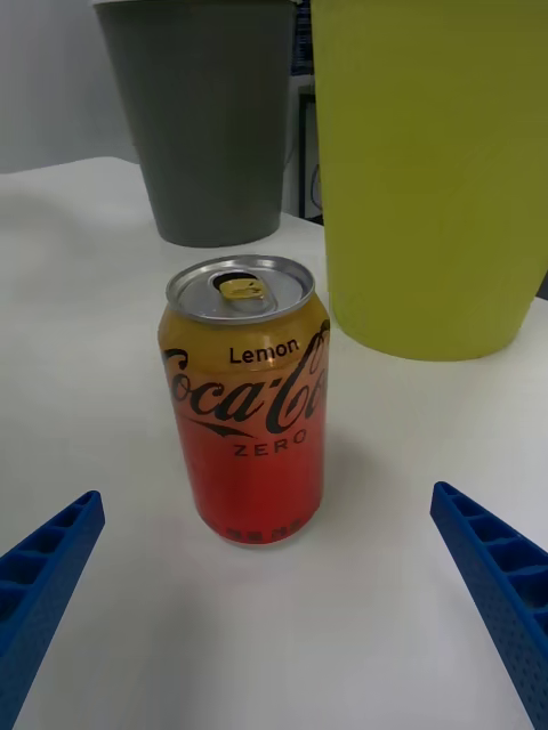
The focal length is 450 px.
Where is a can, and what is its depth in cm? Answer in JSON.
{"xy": [244, 399], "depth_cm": 16.0}
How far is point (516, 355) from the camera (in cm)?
33.5
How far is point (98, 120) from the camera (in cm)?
135.4
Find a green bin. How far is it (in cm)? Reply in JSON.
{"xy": [434, 171], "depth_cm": 25.2}
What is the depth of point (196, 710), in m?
0.163
